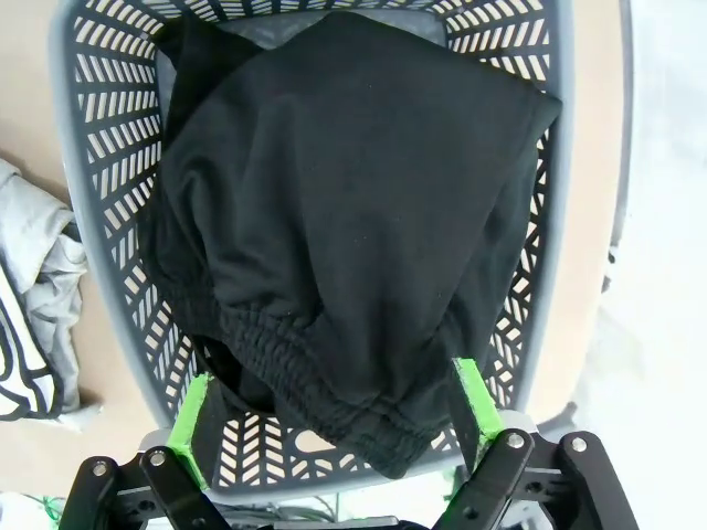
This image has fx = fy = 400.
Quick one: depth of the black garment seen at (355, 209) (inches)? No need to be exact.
Approx. 5 in.
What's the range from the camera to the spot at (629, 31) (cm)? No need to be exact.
Approx. 103 cm.
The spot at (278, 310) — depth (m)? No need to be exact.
Approx. 0.17 m.
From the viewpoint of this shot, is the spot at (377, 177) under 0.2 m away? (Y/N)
Y.
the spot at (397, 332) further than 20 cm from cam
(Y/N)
N.
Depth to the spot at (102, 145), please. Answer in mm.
Approx. 149 mm.
